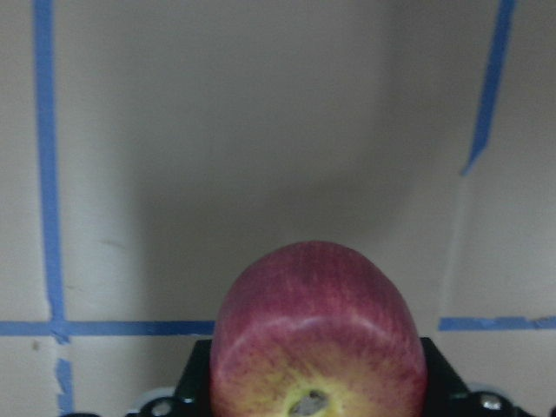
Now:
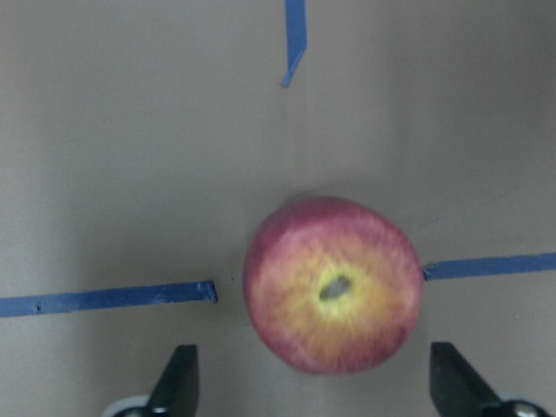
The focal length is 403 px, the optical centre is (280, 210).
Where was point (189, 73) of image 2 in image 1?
[387, 157]
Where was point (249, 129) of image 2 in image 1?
[426, 205]
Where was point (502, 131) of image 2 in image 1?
out of view
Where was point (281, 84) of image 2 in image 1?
[458, 172]
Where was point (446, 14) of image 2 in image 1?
out of view
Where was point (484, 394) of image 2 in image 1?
on the gripper
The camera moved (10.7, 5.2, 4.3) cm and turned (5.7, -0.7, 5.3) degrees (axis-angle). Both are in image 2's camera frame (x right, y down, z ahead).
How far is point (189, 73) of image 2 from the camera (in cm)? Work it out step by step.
In image 1: (387, 157)
Lens distortion: small
With the camera's turn undone = (387, 157) rotated by (-5.7, 0.7, -5.3) degrees = (388, 187)
Disparity in x = 388 - 189 = 199 px
Pixels from centre = 388 - 280 = 108 px
Depth = (focal length * move right - pixels from centre * move ahead) / disparity = (403 * 10.7 - 108 * 4.3) / 199 = (4312.1 - 464.4) / 199 = 3847.7 / 199 = 19.3 cm
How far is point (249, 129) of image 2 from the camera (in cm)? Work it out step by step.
In image 1: (426, 205)
Lens distortion: small
With the camera's turn undone = (426, 205) rotated by (-5.7, 0.7, -5.3) degrees = (433, 231)
Disparity in x = 433 - 249 = 184 px
Pixels from centre = 433 - 280 = 153 px
Depth = (focal length * move right - pixels from centre * move ahead) / disparity = (403 * 10.7 - 153 * 4.3) / 184 = (4312.1 - 657.9) / 184 = 3654.2 / 184 = 19.9 cm
